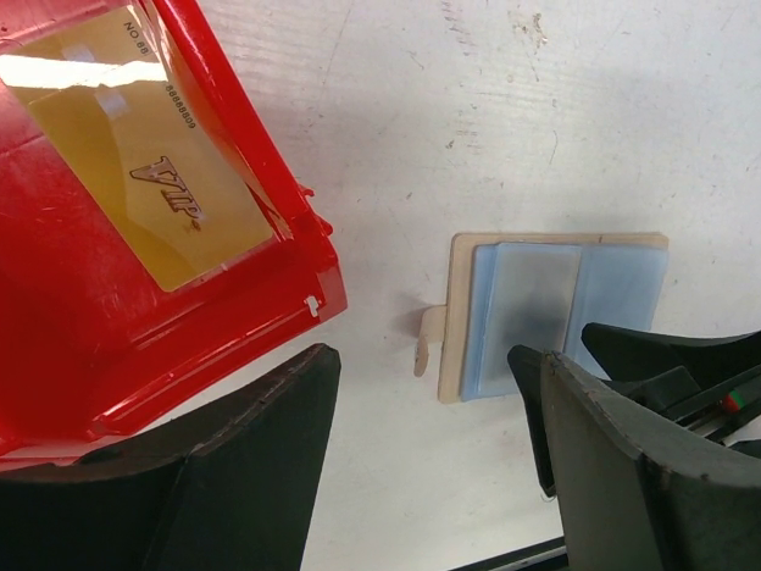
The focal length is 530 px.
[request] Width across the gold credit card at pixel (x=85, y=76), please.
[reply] Roughly 5.0 cm.
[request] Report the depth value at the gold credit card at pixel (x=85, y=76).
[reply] Somewhere near 19.6 cm.
